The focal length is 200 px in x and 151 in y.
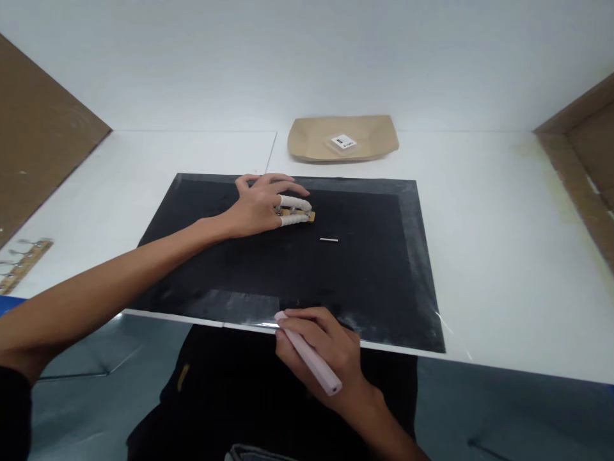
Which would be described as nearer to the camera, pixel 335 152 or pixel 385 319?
pixel 385 319

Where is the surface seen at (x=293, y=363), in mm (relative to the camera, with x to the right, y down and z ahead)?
(-15, 178, 206)

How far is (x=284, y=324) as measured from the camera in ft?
0.723

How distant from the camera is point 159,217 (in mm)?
326

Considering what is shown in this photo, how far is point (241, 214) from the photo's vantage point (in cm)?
24.7

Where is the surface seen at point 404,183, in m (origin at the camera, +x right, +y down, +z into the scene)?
(0.163, -0.105, 0.369)

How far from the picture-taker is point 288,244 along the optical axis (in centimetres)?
31.0

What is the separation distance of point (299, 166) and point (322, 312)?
0.338m

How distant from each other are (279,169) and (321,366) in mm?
391

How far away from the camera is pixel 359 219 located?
0.334 m

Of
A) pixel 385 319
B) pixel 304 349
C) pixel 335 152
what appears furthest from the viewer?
pixel 335 152

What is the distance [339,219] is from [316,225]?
0.038 m

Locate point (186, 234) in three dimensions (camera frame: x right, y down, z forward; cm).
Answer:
(-14.4, 0.5, 22.4)

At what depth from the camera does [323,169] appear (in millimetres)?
396

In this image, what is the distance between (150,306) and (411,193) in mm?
463

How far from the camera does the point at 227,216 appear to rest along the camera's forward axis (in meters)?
0.247

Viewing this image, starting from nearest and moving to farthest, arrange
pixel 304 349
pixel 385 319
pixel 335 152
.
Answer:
1. pixel 304 349
2. pixel 385 319
3. pixel 335 152

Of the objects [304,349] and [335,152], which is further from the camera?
[335,152]

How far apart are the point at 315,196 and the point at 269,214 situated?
12.9 cm

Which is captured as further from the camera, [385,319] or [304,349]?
[385,319]

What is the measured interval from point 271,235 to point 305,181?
5.84 inches

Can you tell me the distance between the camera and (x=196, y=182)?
36.1 centimetres

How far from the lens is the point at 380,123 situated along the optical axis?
385 mm
